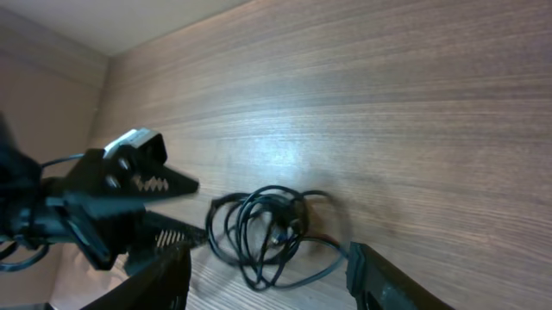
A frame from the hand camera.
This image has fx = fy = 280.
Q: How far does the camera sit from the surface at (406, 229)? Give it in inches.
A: Approx. 12.0 in.
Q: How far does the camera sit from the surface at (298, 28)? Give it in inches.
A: Approx. 18.1 in.
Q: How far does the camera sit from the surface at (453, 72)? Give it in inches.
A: Approx. 12.2 in.
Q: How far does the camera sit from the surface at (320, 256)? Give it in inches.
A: Approx. 14.1 in.
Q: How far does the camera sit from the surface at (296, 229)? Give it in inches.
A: Approx. 14.2 in.
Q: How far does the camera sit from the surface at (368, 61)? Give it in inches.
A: Approx. 14.7 in.
